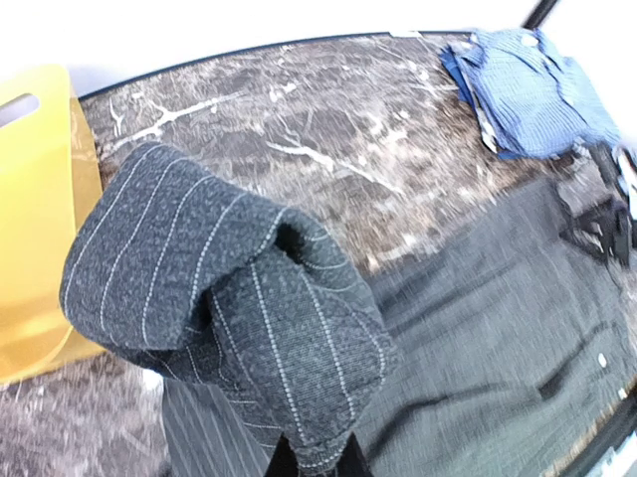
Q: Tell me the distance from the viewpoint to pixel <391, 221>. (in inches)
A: It's roughly 14.7 inches from the lens.
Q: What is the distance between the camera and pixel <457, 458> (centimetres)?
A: 27.1 centimetres, roughly.
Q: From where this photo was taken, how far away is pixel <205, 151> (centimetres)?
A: Estimated at 37.0 centimetres.
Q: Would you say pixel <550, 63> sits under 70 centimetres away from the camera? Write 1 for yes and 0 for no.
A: 1
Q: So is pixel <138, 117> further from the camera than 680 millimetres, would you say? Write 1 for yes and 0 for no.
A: 0
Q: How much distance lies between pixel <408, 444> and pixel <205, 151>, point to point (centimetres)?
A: Around 37.6 centimetres.
